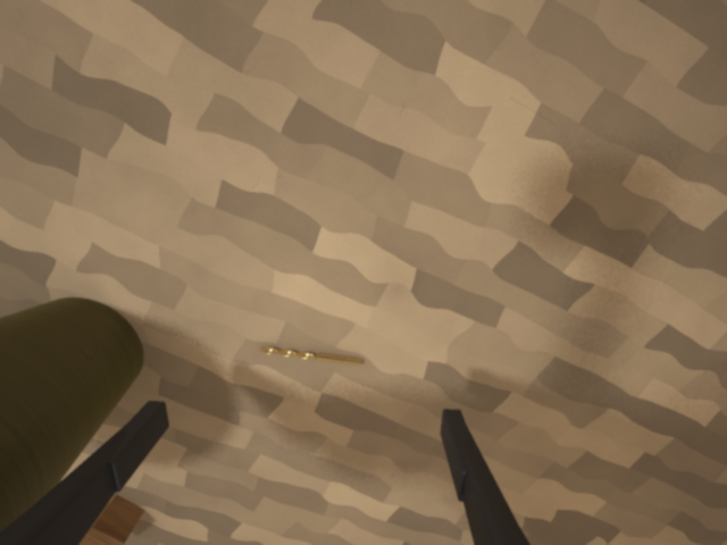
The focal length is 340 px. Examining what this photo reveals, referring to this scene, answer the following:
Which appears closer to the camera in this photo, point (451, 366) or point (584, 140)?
point (584, 140)

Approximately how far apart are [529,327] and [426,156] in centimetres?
9.8

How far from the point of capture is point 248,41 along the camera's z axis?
13.0 cm

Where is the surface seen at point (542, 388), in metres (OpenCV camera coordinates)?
(0.094, 0.061, 0.182)

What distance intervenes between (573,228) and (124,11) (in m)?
0.199

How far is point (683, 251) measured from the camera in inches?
6.19

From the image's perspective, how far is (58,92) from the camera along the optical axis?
135 millimetres

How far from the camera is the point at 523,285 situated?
163 mm

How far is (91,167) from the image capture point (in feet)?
0.475

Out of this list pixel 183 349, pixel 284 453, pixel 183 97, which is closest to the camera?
pixel 183 97

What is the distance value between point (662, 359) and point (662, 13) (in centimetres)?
15.4

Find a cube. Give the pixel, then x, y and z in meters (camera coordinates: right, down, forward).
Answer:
[114,523], at (-0.142, 0.143, 0.196)

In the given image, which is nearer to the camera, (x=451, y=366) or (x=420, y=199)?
(x=420, y=199)

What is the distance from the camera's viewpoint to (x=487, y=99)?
136mm

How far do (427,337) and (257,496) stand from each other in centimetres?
14.5

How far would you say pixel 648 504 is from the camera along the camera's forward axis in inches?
8.27

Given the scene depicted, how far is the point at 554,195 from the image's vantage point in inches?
5.86

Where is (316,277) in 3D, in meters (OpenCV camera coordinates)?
(-0.022, 0.002, 0.161)
